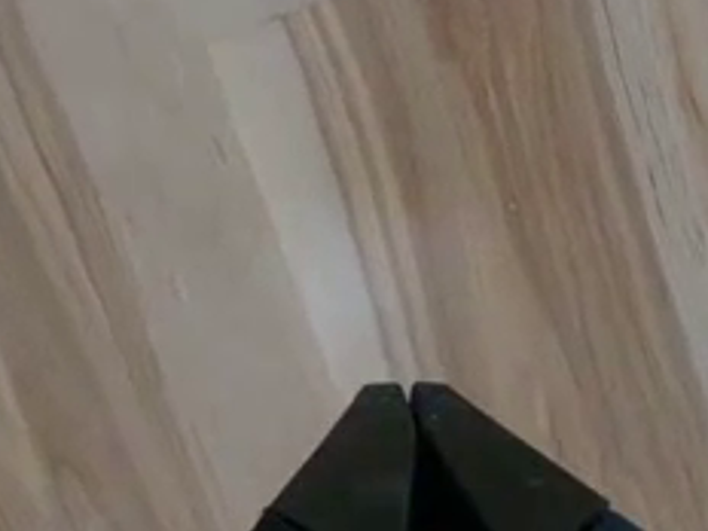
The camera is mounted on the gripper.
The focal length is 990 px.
the point at (71,392) camera depth: 9.0 inches.
estimated depth of the point at (370,413): 3.8 inches.
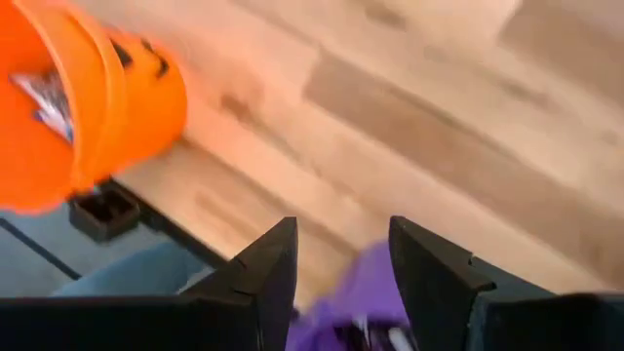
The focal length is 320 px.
the point at (526,31) camera depth: 7.9 inches.
estimated depth of the point at (426,21): 8.5 inches.
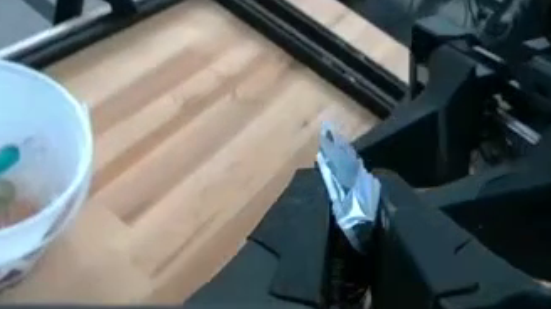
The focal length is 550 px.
the point at (400,259) camera depth: 3.1 inches.
estimated depth of the point at (26,209): 16.2 inches.
